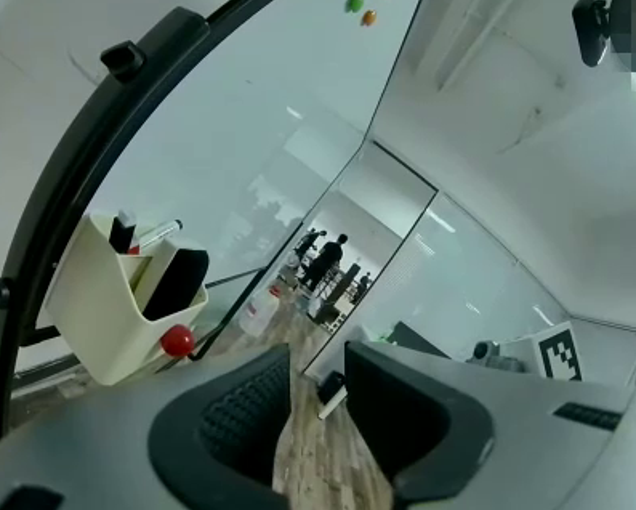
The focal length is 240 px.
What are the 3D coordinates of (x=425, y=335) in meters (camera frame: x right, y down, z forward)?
(1.086, 0.839, 2.326)

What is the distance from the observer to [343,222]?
3.25 meters

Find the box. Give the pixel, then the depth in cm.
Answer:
(109, 300), 14.9 cm

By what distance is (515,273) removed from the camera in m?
2.31

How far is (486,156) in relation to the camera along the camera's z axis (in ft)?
7.61

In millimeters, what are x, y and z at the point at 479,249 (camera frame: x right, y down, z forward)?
(1731, -30, 2328)

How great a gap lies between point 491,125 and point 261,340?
3.46 metres

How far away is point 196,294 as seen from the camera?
0.24m

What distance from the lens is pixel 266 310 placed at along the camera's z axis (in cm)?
231.2

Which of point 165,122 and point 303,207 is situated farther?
point 303,207

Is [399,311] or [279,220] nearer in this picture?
[279,220]

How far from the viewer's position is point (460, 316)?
7.625ft

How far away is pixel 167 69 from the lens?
0.12 m

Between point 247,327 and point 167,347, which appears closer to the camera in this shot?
point 167,347

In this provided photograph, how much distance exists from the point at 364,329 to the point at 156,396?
7.780 feet

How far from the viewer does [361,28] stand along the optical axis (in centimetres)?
30.2

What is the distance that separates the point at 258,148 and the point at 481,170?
2909 millimetres

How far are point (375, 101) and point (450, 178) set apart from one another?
202.2 centimetres
